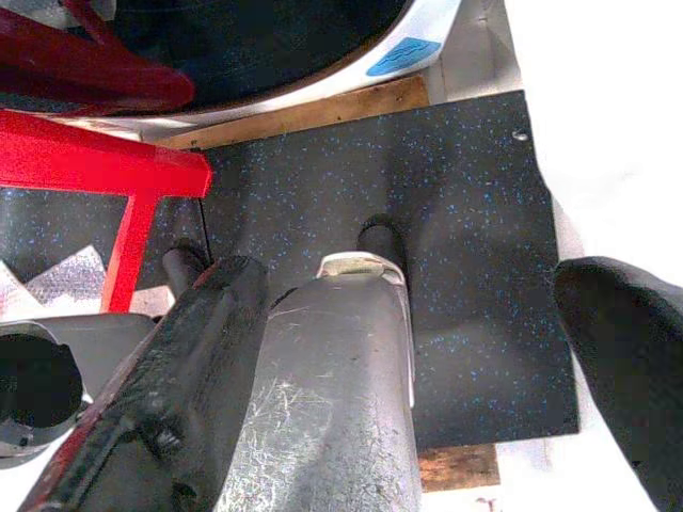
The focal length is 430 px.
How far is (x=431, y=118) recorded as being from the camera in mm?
574

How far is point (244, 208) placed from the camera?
616 millimetres

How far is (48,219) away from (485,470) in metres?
0.789

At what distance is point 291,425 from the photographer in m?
0.106

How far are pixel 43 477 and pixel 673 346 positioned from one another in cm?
8.7

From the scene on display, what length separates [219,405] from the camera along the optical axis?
0.066 m

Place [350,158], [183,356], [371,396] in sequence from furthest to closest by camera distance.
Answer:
1. [350,158]
2. [371,396]
3. [183,356]

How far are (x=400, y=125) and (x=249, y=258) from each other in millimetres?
526

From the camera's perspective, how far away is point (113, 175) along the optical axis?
0.456 metres

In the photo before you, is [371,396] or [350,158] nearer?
[371,396]

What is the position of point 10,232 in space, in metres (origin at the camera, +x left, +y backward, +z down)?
(0.527, -0.667, -0.030)

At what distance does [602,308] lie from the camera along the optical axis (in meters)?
0.082

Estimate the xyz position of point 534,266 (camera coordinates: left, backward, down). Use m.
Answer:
(-0.257, -0.580, 0.020)

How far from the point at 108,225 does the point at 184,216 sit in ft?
0.396

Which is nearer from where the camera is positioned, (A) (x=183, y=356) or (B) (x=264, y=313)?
(A) (x=183, y=356)

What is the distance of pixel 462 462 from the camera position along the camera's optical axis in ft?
2.225

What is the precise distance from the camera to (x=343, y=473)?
93mm

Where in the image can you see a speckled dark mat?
(427, 212)
